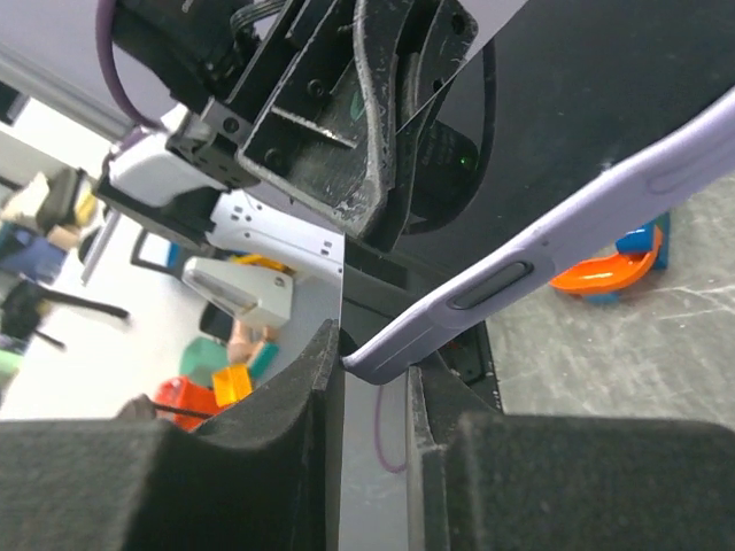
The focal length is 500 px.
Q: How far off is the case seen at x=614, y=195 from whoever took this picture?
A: 7.8 centimeters.
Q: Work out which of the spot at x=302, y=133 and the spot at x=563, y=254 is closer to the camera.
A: The spot at x=563, y=254.
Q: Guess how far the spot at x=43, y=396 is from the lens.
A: 236.5 centimeters.
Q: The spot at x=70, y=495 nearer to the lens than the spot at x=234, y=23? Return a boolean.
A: True
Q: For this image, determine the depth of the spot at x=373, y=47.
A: 16.5 centimeters.
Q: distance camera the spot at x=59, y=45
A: 66.4 centimeters.
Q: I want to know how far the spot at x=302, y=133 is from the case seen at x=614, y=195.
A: 12.7 centimeters.
